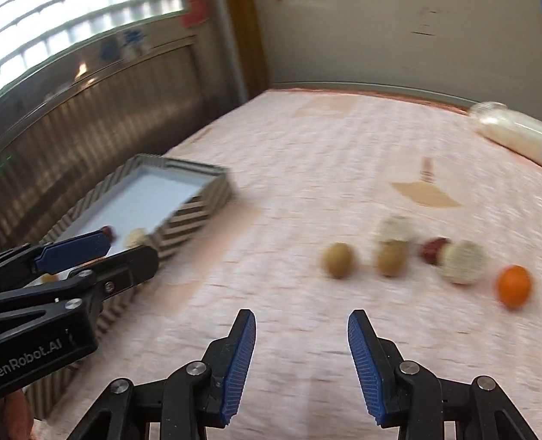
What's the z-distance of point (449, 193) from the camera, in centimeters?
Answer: That's 23.1 centimeters.
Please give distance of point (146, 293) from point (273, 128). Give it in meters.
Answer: Around 0.321 meters.
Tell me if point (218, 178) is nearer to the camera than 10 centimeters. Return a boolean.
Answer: false
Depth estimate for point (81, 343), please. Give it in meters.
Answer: Approximately 0.065 meters.
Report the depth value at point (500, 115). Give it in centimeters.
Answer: Depth: 25.9 centimeters.
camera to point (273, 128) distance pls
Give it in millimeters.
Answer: Somewhere near 423 millimeters.
